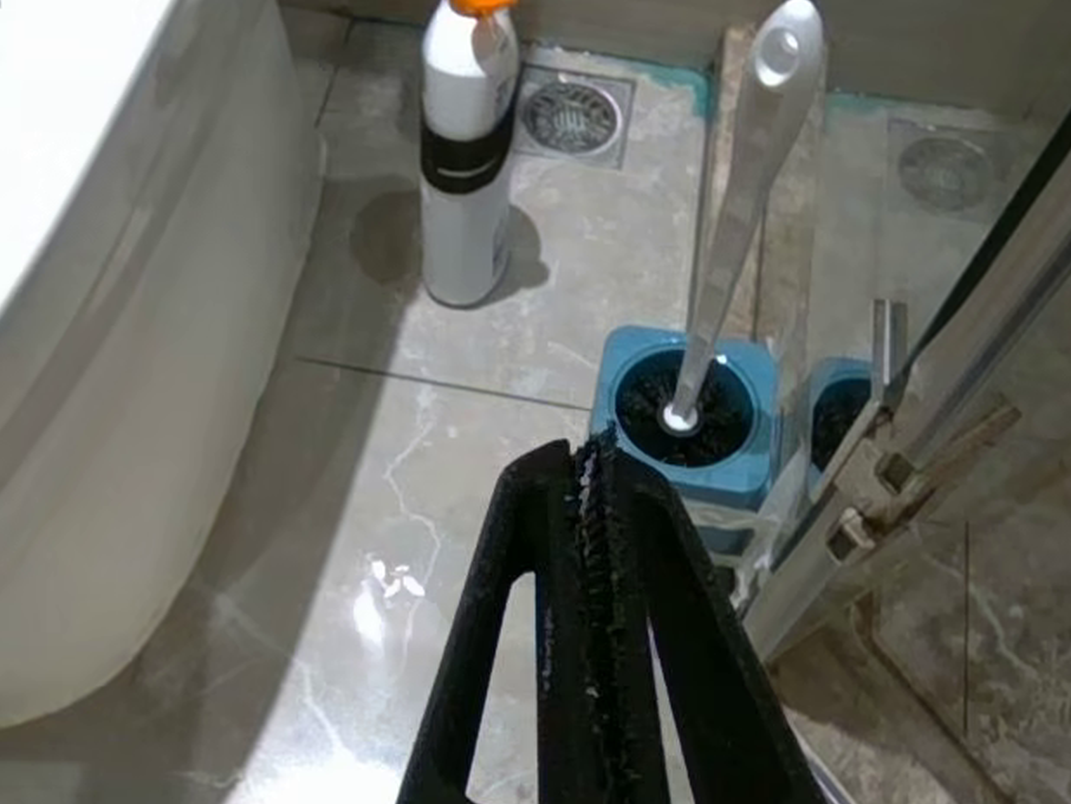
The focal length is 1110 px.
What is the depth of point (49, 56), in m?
0.419
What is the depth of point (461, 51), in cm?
64.9
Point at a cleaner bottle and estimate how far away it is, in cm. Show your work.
Pixel: (468, 103)
Edge pixels: (422, 130), (512, 134)
Apparent size = sqrt((512 - 422)^2 + (134 - 130)^2) = 90 px
Actual size ≈ 6.0 cm
Depth = focal length * actual size / apparent size = 1110 * 6.0 / 90 = 74.0 cm
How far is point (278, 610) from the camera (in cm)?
75.2
